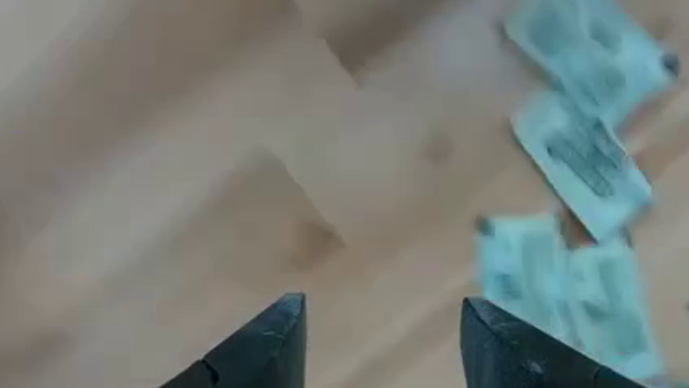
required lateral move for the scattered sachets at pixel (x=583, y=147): right
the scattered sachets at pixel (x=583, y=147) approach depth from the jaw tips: 10.8 centimetres
